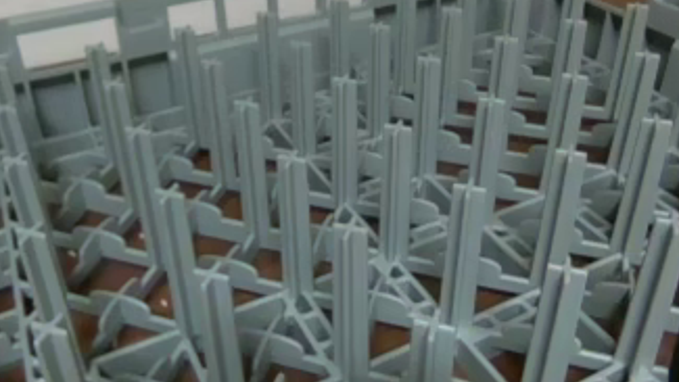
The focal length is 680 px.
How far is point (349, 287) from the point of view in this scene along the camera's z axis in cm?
25.8

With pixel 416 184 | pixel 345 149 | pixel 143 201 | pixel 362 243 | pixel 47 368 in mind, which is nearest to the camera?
pixel 47 368

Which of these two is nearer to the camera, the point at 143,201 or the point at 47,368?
the point at 47,368

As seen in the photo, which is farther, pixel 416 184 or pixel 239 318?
pixel 416 184

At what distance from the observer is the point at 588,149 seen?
446 millimetres

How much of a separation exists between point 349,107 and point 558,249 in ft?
0.409

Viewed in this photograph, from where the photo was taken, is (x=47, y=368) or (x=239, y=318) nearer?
(x=47, y=368)

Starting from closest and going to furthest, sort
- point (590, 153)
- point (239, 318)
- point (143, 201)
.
point (239, 318), point (143, 201), point (590, 153)

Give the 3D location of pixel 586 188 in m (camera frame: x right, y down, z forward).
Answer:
(0.139, -0.002, 0.387)

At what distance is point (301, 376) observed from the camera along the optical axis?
0.294 metres

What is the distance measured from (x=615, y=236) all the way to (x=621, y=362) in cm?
7.8

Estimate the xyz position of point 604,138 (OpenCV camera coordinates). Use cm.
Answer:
(17.2, -3.5, 44.2)

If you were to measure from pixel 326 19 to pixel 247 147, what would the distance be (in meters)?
0.161

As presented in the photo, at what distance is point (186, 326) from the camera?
0.988ft

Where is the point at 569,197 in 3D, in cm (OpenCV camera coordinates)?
(10.4, 0.2, 31.0)

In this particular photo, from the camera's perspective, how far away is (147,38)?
1.452 feet

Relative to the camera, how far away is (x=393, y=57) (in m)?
0.503

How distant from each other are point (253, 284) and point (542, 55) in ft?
1.051

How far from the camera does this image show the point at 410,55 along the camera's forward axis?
19.75 inches

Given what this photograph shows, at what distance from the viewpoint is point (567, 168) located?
0.308 metres

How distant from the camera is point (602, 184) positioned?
15.40 inches

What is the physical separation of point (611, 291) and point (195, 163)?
10.08 inches

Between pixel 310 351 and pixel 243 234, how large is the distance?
0.088 m
